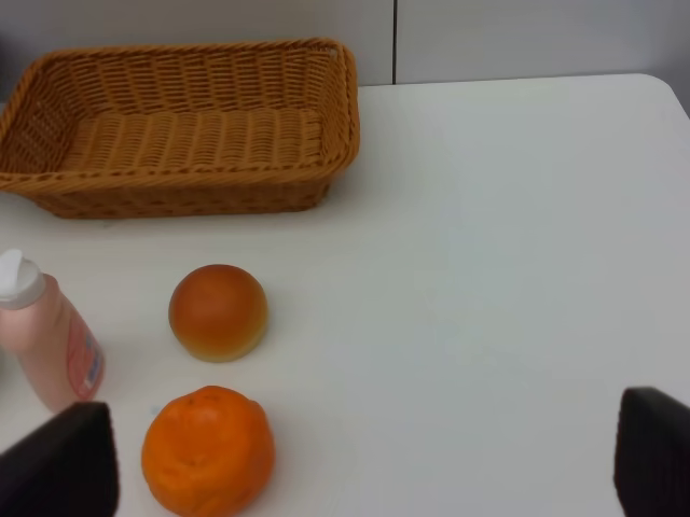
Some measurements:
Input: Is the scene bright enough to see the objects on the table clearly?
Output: Yes, the scene is lit well enough to see the objects clearly.
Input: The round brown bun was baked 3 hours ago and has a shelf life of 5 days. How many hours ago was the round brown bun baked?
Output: The bun was baked 3 hours ago.
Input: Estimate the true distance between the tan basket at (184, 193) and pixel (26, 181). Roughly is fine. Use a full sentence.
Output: Taking depth into account, the tan basket at (184, 193) and pixel (26, 181) are 4 in apart.
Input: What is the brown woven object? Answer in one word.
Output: Basket
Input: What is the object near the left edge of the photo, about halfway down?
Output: It is a pink bottle with a white cap.
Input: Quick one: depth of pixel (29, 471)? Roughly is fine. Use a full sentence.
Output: From the lens, pixel (29, 471) is about 4 in away.
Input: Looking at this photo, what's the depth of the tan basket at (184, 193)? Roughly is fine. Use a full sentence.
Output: The distance from the camera to the tan basket at (184, 193) is 20 in.
